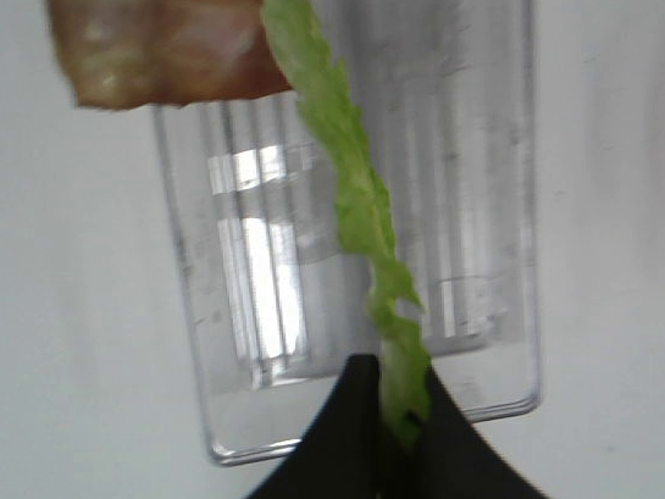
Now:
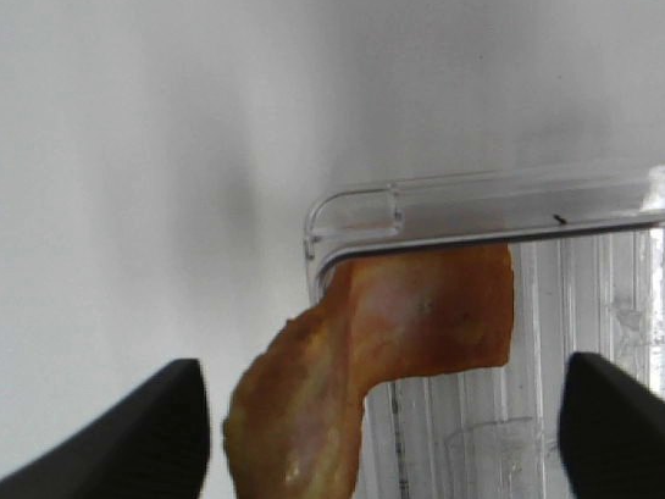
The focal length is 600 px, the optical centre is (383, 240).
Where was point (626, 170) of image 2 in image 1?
out of view
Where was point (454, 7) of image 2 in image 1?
out of view
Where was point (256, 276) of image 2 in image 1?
hidden
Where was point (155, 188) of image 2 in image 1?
out of view
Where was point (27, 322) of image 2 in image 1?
out of view
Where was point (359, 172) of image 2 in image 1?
out of view
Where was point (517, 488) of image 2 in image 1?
[328, 194]
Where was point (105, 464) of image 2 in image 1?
on the gripper
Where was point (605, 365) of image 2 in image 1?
on the gripper
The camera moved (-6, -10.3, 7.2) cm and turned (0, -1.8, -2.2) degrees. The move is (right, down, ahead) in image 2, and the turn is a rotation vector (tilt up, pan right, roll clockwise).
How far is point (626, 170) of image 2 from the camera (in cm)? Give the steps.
In image 1: out of view, so can't triangulate
Depth ≈ 17.9 cm
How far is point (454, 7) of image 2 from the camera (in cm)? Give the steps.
In image 1: out of view, so can't triangulate
Depth ≈ 16.7 cm
